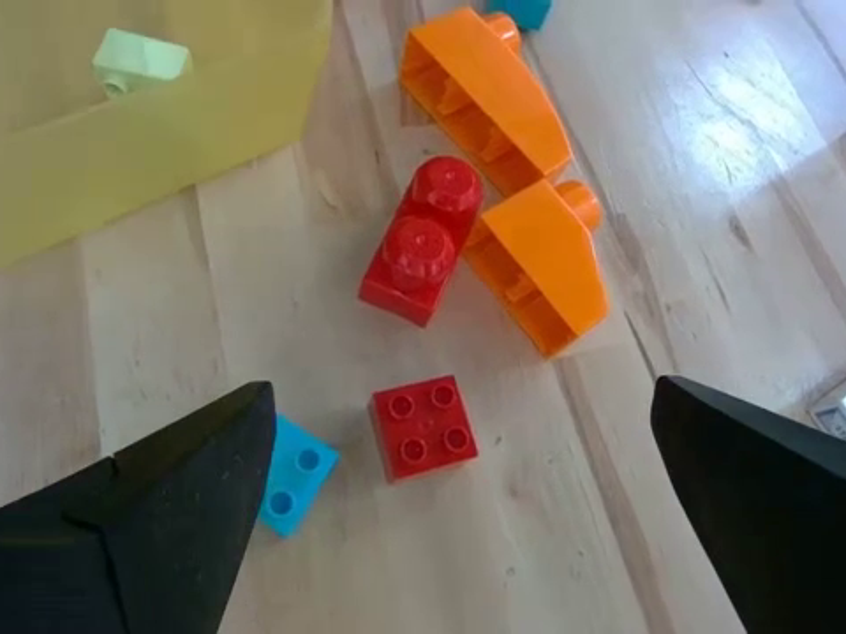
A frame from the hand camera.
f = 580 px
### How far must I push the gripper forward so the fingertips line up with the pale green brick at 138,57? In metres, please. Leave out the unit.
0.151

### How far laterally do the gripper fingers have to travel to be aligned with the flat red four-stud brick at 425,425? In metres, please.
0.010 left

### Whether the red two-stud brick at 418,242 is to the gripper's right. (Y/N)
N.

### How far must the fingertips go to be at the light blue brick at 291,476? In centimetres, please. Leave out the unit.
10.5

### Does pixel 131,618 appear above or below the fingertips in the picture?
Below.

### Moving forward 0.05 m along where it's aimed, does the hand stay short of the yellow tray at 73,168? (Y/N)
Y.

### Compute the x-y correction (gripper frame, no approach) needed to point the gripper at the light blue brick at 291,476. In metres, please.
0.055 left / 0.062 down

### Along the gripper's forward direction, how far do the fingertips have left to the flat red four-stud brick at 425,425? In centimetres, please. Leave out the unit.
8.4

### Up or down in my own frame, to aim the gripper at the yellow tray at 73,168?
up

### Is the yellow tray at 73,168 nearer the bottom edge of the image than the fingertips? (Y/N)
N.

